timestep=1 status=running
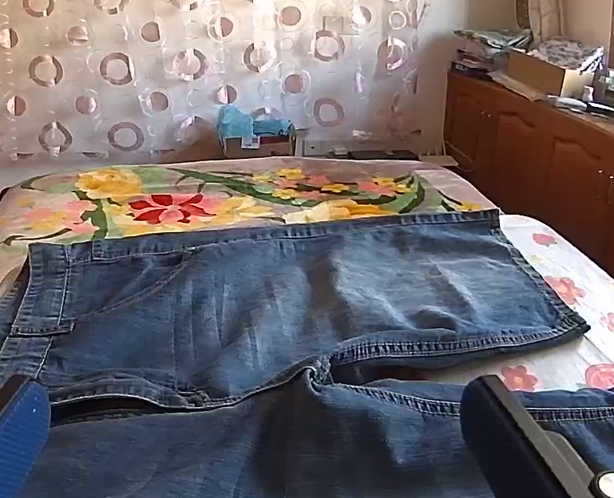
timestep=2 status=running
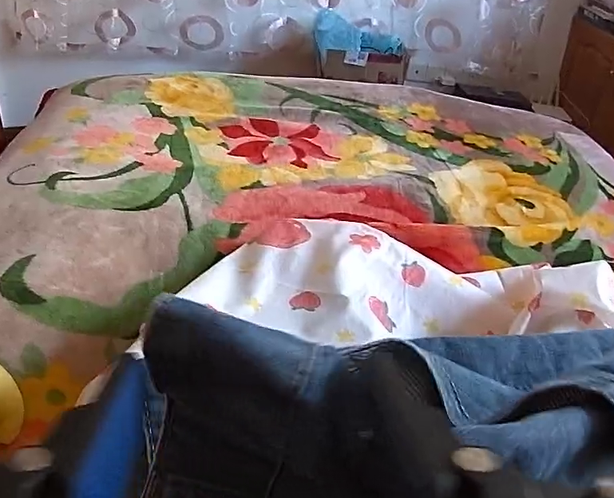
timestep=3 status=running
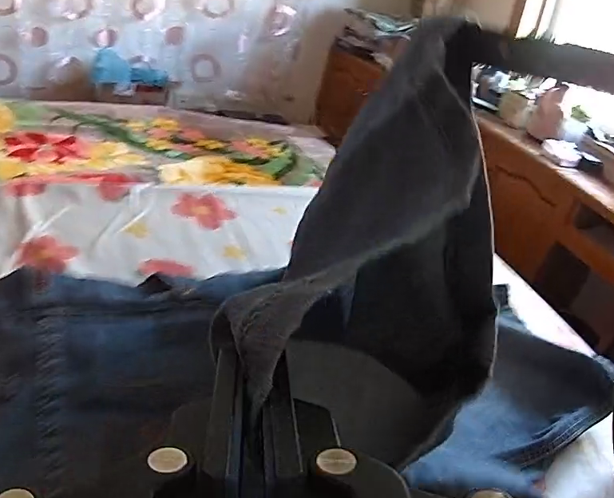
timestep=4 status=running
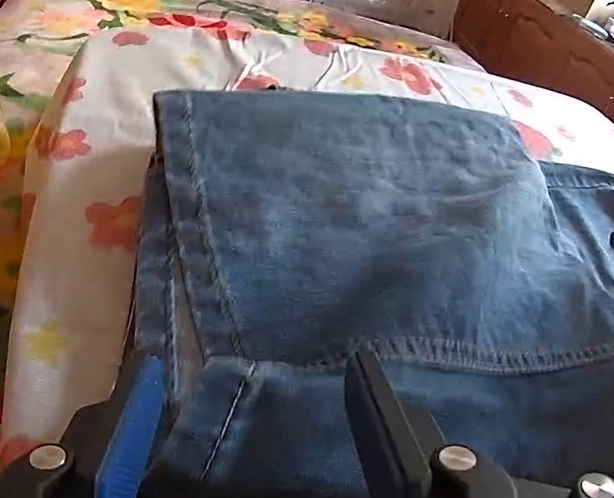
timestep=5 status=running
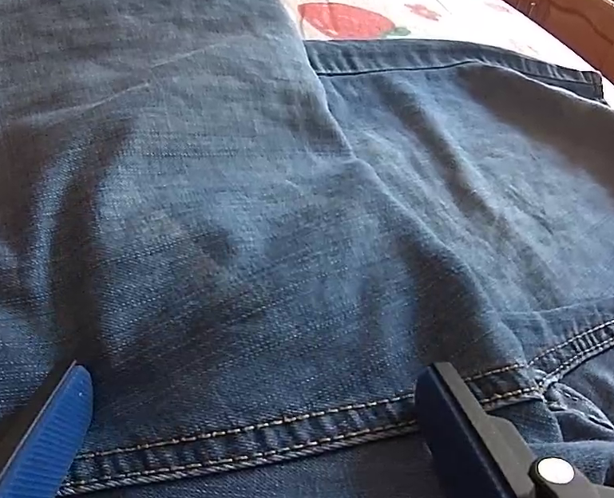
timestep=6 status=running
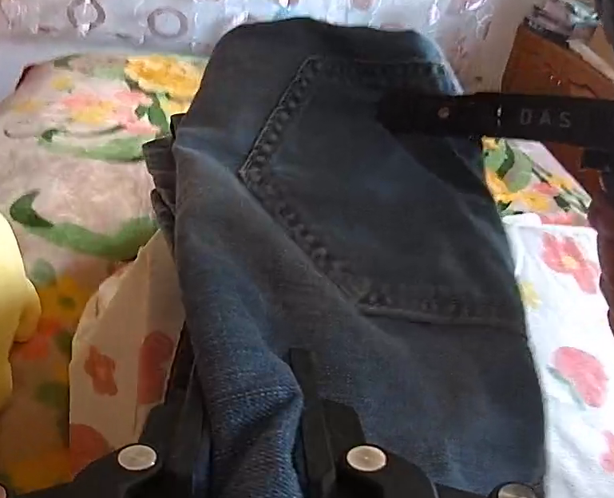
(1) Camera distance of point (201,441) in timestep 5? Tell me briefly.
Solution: 10.6 centimeters from the camera.
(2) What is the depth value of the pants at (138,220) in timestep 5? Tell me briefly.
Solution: Approximately 13.0 centimeters.
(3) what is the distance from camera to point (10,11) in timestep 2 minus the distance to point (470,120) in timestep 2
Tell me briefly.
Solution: Around 30.2 centimeters deeper.
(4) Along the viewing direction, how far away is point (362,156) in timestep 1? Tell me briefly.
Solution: About 228.5 centimeters from the camera.
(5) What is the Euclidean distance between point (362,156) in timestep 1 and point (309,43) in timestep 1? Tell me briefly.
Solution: It comes to 58.4 centimeters.
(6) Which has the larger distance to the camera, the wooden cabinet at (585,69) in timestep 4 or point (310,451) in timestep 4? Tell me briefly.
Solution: It would be the wooden cabinet at (585,69) in timestep 4.
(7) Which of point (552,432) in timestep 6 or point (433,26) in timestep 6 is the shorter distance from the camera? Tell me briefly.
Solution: Should be point (552,432) in timestep 6.
